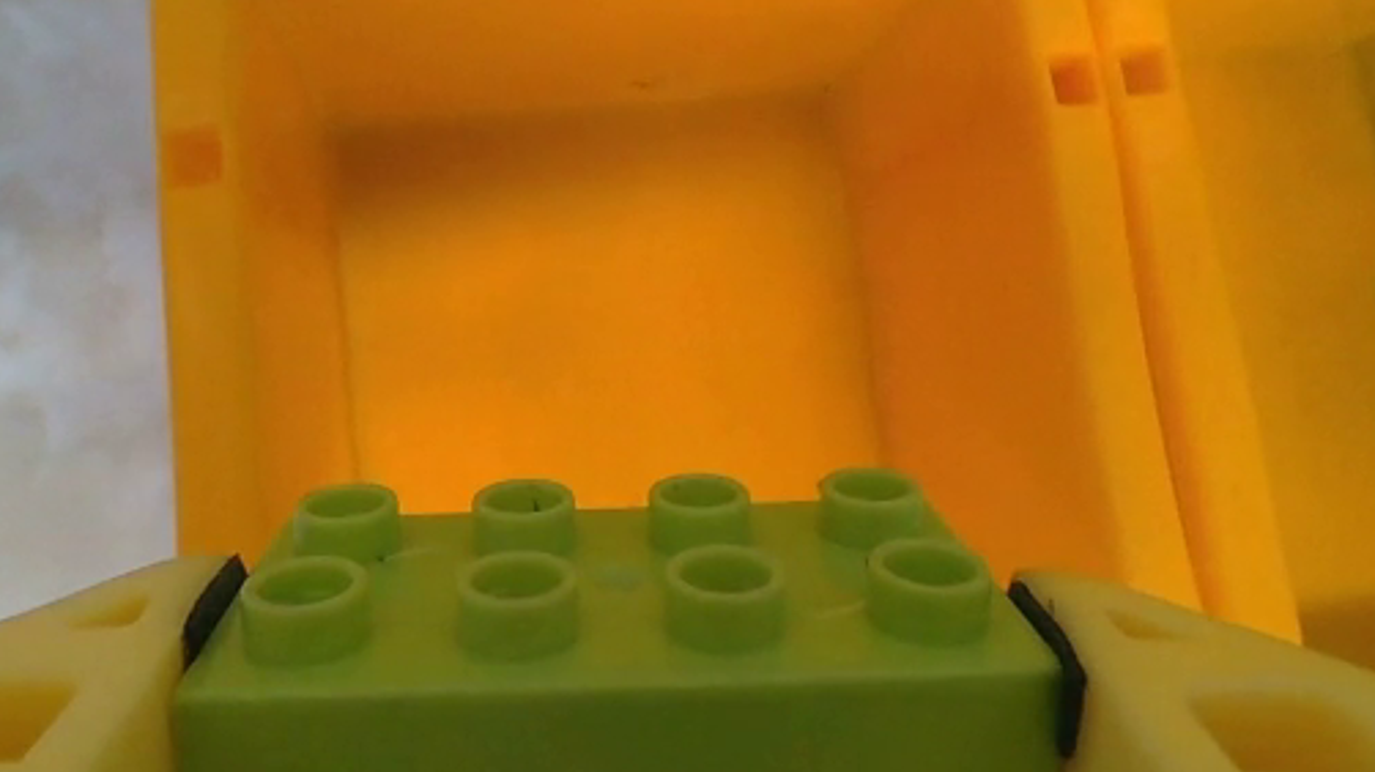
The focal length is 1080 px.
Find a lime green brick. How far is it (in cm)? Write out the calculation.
Position in the image: (708, 685)
Edges: (187, 677), (1055, 677)
Span in pixels = 1055 - 187 = 868 px
Physical span ≈ 6.0 cm
Distance from the camera = focal length · physical span / span in pixels = 1080 · 6.0 / 868 = 7.5 cm
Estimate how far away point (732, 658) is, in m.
0.073
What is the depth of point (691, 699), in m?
0.070
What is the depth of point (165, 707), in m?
0.072
